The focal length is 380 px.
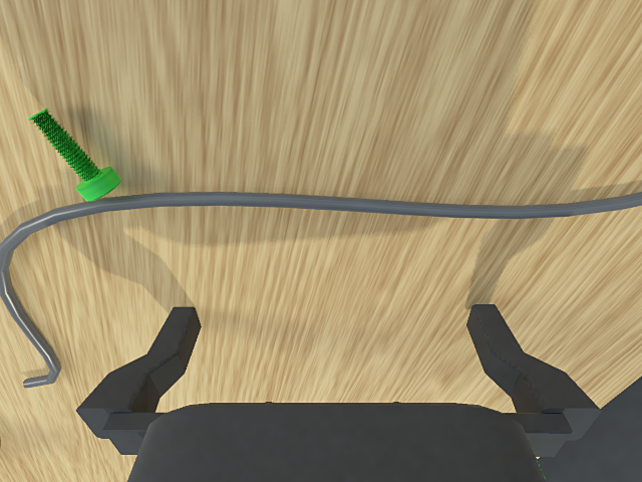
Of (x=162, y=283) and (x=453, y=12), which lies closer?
(x=453, y=12)

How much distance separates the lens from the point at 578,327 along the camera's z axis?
16.2cm

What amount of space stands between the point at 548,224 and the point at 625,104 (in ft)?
0.13

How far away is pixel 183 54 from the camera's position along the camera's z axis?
95 mm

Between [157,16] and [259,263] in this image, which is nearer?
[157,16]

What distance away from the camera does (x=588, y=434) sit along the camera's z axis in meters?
0.42

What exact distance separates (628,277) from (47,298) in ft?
0.74

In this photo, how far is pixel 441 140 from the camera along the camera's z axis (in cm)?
11.0

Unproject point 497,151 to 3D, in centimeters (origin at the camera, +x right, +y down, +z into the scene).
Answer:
(5.3, -2.7, 11.3)

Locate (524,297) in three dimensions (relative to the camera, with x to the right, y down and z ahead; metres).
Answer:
(0.081, 0.023, 0.150)

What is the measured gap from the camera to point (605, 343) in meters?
0.17

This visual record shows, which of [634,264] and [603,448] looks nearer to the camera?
[634,264]

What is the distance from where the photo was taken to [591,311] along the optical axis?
15.6 cm

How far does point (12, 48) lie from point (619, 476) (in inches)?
21.75

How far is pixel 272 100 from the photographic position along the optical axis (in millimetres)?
103

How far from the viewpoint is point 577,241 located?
13.4 cm

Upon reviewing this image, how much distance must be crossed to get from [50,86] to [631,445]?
527mm
